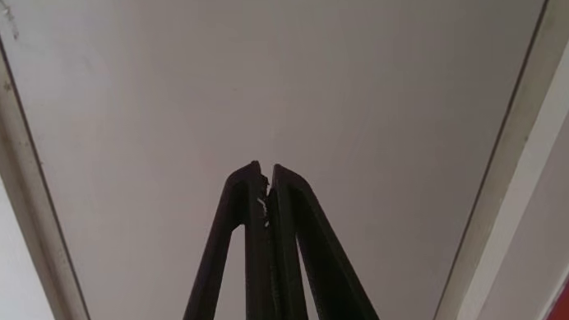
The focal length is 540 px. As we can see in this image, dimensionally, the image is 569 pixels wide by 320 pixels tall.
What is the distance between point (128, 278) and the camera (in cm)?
68.2

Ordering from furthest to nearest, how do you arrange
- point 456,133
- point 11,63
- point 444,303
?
1. point 444,303
2. point 456,133
3. point 11,63

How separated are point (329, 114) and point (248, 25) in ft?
0.419

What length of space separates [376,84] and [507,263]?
0.954 ft

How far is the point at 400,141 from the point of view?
59.6cm

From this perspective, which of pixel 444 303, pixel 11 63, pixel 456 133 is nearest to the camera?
pixel 11 63

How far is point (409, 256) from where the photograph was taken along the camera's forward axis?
2.301 feet

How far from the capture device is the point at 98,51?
50.4 cm

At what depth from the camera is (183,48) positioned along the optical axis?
51.1cm

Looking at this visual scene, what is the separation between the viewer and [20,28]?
0.482 meters

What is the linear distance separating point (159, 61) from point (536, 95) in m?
0.378

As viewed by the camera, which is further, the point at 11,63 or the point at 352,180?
the point at 352,180

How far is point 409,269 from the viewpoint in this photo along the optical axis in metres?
0.716

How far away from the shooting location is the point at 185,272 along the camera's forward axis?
68.2 centimetres

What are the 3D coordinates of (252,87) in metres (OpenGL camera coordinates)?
(-0.034, 0.071, -0.542)

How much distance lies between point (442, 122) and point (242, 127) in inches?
8.26

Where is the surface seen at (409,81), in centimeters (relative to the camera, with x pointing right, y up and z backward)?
(12.1, 7.6, -55.7)

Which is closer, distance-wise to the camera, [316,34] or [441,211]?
[316,34]

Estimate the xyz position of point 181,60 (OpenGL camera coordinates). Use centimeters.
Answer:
(-10.0, 9.5, -51.7)

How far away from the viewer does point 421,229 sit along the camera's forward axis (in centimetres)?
67.6

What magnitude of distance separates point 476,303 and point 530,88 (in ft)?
0.981

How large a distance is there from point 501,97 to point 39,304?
599 millimetres
